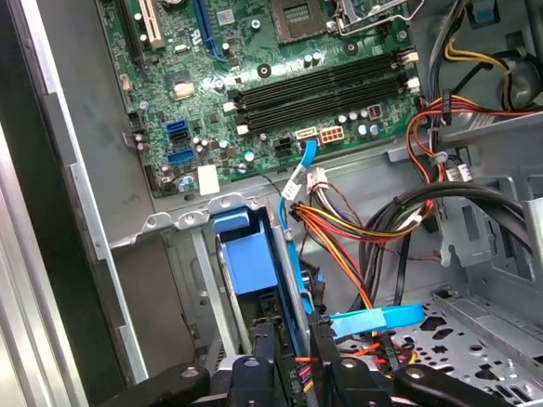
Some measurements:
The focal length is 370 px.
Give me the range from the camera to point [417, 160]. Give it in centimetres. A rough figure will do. About 31 cm from the camera.
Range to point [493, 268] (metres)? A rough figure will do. Maybe 0.28 m.
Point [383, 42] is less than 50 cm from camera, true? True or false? true
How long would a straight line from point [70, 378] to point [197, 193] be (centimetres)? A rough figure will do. Straight line: 22 cm.
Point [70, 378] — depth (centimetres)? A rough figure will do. The camera is 35 cm from point [70, 378].
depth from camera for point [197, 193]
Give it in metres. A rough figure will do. Looks like 0.33 m.
